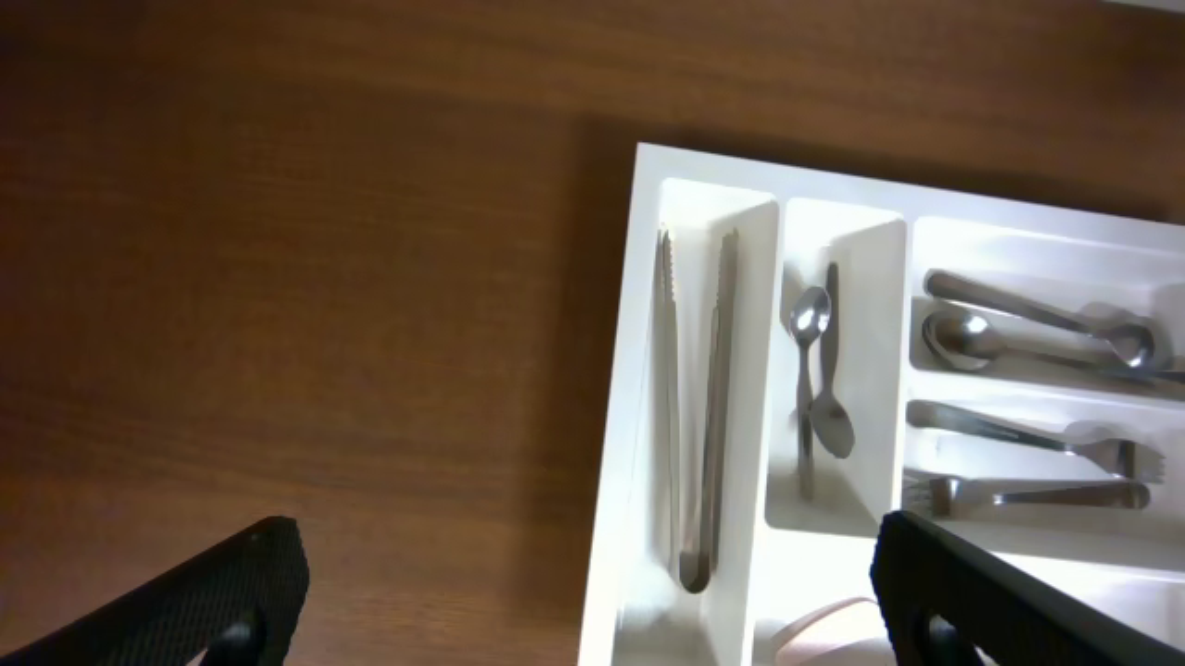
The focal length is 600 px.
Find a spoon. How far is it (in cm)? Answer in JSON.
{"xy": [811, 308], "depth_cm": 40.1}
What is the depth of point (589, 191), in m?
0.410
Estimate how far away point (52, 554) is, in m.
0.352
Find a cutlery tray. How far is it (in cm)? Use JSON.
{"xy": [1093, 261], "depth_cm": 40.4}
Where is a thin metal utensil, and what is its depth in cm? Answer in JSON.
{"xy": [1124, 459], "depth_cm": 41.0}
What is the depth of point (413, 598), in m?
0.366
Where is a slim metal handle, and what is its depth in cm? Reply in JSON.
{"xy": [948, 287], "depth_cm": 41.7}
